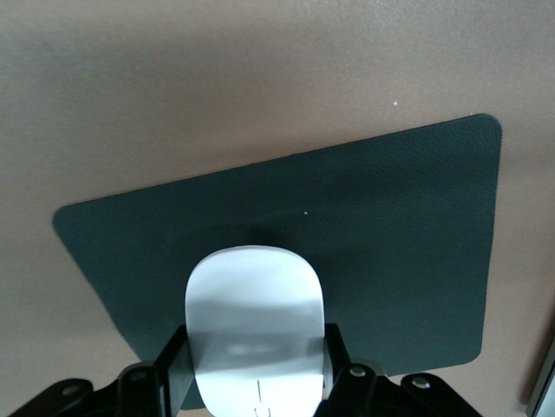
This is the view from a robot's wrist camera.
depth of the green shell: not in frame
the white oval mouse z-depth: 5.7 inches
